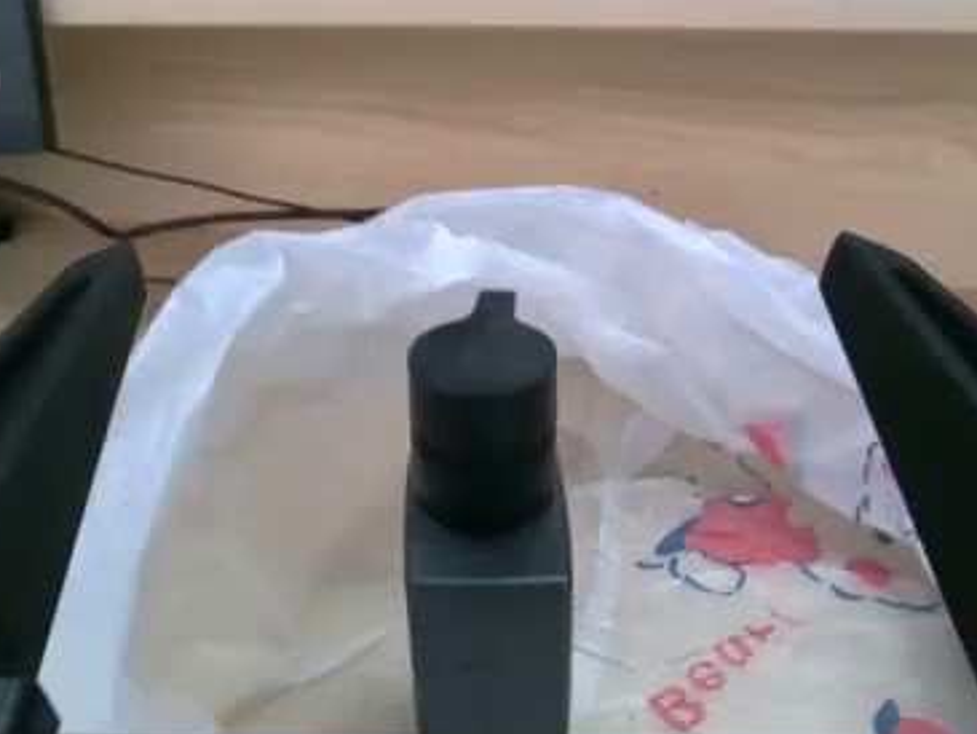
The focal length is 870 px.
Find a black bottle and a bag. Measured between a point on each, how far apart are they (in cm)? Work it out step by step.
Black bottle: at (485, 502), depth ~ 17.1 cm
Bag: at (764, 633), depth ~ 27.9 cm
Gap in the image plane ~ 11.8 cm
Depth gap = 27.9 - 17.1 = 10.8 cm
Distance = sqrt(gap in the image plane**2 + depth gap**2) = sqrt(11.8**2 + 10.8**2) = 16.0 cm
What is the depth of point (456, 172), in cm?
52.3
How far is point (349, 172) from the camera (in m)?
0.542
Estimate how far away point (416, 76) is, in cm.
49.9
